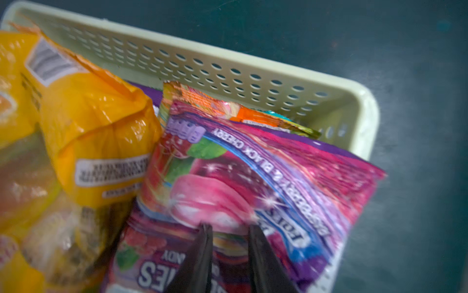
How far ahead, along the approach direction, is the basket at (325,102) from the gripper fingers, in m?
approx. 0.046 m

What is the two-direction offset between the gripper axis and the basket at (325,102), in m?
right 0.063 m and up 0.061 m

